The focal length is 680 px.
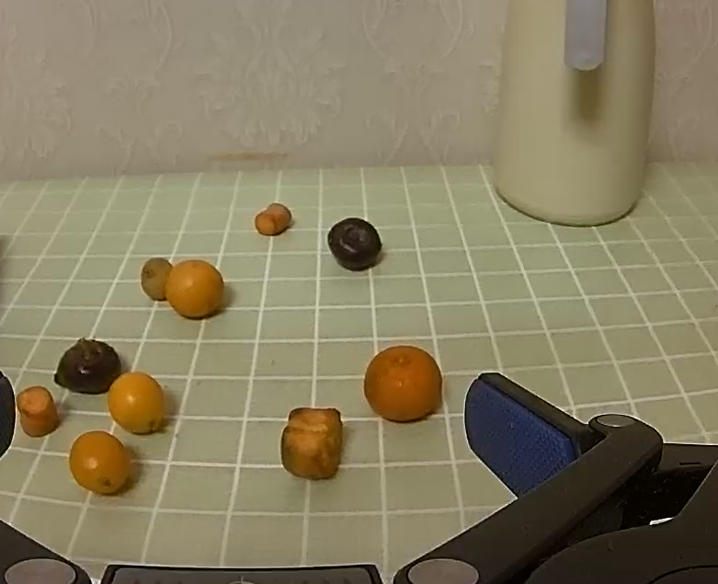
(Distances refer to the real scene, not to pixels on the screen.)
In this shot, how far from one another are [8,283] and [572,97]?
0.458 meters

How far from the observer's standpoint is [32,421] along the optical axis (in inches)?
13.97

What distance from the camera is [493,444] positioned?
129 mm

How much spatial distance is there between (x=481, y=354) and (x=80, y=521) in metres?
0.256

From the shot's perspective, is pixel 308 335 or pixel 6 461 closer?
pixel 6 461

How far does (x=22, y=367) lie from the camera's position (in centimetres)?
41.1

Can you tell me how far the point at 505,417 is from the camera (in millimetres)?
124

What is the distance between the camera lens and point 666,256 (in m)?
0.517

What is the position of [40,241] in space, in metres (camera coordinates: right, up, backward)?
(-0.268, 0.039, -0.539)

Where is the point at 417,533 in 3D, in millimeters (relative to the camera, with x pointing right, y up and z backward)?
(31, -117, -319)

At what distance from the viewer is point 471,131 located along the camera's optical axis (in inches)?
25.63

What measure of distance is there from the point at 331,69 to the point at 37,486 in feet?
1.453

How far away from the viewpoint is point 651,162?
2.216ft

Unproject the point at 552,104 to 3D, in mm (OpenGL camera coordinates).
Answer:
(151, 138, -501)

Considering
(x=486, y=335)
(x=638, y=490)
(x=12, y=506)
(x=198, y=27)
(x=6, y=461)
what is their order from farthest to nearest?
(x=198, y=27) → (x=486, y=335) → (x=6, y=461) → (x=12, y=506) → (x=638, y=490)

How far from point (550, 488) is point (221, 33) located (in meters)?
0.586

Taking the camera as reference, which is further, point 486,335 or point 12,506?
point 486,335

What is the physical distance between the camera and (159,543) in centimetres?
31.1

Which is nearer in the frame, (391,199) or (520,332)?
(520,332)

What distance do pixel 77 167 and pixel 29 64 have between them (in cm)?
11.8

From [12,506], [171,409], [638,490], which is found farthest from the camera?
[171,409]

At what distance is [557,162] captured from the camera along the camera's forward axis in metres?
0.524
